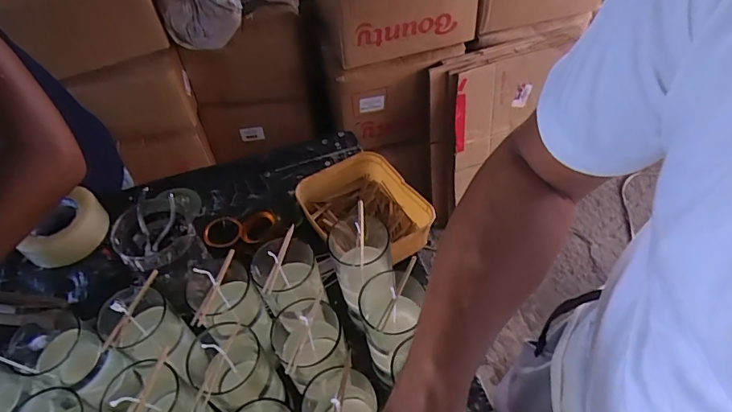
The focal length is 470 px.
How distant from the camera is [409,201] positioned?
753 mm

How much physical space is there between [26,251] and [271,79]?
95.7cm

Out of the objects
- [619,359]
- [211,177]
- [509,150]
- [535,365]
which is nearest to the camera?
[619,359]

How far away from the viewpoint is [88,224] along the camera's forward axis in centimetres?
79.8

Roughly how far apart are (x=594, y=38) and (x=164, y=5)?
60.06 inches

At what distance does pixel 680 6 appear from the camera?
0.720 ft

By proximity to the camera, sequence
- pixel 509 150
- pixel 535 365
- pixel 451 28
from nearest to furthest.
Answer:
pixel 509 150 < pixel 535 365 < pixel 451 28

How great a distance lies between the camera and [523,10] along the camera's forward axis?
1.307 m

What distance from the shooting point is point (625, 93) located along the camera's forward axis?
268 mm

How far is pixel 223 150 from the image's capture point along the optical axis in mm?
1760

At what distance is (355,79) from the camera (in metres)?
1.368

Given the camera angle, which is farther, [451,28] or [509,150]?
[451,28]

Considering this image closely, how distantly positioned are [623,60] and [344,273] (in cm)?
38.8

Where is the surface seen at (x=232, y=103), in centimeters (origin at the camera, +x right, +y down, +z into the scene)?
(-45.7, -35.2, 160.5)

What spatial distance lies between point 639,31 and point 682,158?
0.072 meters

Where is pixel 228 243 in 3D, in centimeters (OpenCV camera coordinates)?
(-22.8, 6.2, 77.1)

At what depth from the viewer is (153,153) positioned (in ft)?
5.110

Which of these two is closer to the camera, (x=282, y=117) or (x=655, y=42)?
(x=655, y=42)

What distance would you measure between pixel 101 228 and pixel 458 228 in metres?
0.703

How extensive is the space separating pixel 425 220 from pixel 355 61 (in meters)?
0.759

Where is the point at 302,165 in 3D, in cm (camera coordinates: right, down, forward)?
(-12.1, -7.7, 88.6)

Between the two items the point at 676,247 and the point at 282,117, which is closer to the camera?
the point at 676,247

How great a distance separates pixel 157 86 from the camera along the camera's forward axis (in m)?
1.405
